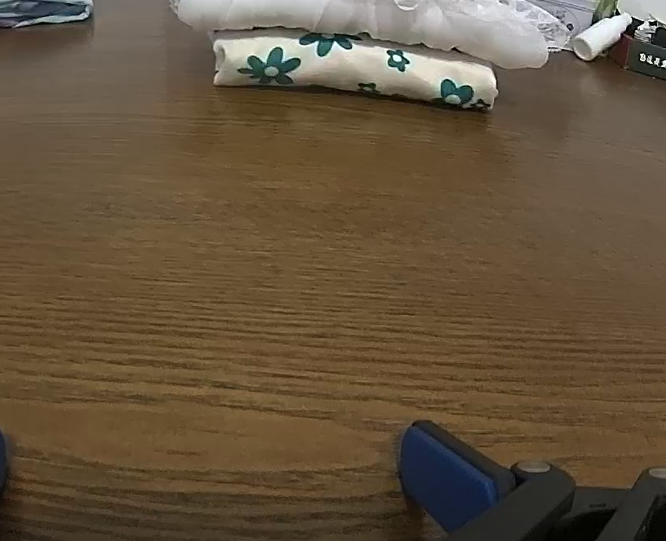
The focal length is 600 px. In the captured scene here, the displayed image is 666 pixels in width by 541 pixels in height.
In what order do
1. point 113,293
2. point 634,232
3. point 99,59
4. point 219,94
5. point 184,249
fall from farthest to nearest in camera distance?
point 99,59 > point 219,94 > point 634,232 > point 184,249 > point 113,293

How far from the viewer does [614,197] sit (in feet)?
1.063

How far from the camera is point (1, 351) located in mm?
173

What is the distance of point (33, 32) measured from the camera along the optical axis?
1.542ft

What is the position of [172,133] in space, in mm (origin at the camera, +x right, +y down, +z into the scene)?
(-84, -74, 313)

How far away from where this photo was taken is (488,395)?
190mm

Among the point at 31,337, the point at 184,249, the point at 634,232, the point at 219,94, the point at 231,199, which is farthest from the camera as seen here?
the point at 219,94

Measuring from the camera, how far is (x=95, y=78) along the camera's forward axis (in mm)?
376

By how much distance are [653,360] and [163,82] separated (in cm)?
32.5

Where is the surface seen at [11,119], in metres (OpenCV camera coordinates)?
(-0.185, -0.092, 0.314)

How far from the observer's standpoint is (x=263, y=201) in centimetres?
26.6

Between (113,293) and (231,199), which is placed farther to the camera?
(231,199)

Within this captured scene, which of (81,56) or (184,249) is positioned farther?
(81,56)

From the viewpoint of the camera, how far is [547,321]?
0.738ft

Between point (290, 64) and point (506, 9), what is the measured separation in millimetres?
144

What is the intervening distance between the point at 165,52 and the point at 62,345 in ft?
1.049

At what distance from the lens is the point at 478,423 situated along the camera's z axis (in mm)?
179

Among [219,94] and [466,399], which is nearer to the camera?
[466,399]

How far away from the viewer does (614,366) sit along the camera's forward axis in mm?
208

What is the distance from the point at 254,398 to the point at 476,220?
0.487ft

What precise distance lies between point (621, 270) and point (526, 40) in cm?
17.2

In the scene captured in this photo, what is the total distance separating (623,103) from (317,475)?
473 millimetres

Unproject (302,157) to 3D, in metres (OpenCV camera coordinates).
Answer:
(-0.015, -0.057, 0.306)
